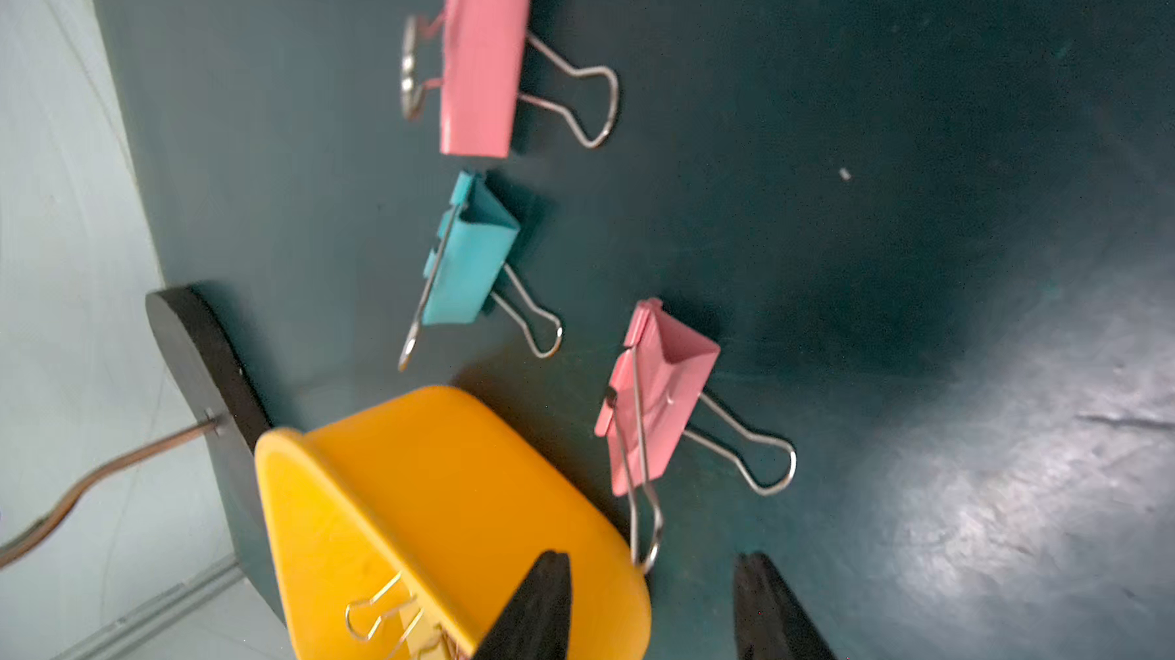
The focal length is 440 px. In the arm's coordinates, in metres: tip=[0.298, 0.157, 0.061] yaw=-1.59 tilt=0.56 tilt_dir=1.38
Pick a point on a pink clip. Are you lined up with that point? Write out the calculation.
Pink clip: pixel (654, 392)
Spot straight below the gripper: (643, 581)
Offset right in the image ≈ -0.018 m (as if seen from straight overhead; perspective puts the point's pixel right of the landing spot)
Offset up in the image ≈ 0.022 m
Image right, in the arm's axes = (cos(yaw), sin(yaw)) = (cos(-1.59), sin(-1.59)) = (-0.019, -1.000)
Image up, in the arm's axes = (-sin(yaw), cos(yaw)) = (1.000, -0.019)
Move = offset right · image right + offset up · image up = -0.018 · (-0.019, -1.000) + 0.022 · (1.000, -0.019) = (0.022, 0.018) m
Target = tip + move = (0.298, 0.157) + (0.022, 0.018) = (0.320, 0.175) m
Distance to move = √(0.022² + 0.018²) = 0.028 m
Lined up (within 0.02 m)? 0.028 ≥ 0.02, so no
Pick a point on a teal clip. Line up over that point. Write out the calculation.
Teal clip: pixel (470, 263)
Spot straight below the gripper: (643, 581)
Offset right in the image ≈ -0.092 m
Offset up in the image ≈ 0.045 m
Image right, in the arm's axes = (cos(yaw), sin(yaw)) = (cos(-1.59), sin(-1.59)) = (-0.019, -1.000)
Image up, in the arm's axes = (-sin(yaw), cos(yaw)) = (1.000, -0.019)
Move = offset right · image right + offset up · image up = -0.092 · (-0.019, -1.000) + 0.045 · (1.000, -0.019) = (0.047, 0.091) m
Target = tip + move = (0.298, 0.157) + (0.047, 0.091) = (0.345, 0.248) m
Distance to move = √(0.047² + 0.091²) = 0.102 m
Lined up before moving (within 0.02 m)? 0.102 ≥ 0.02, so no
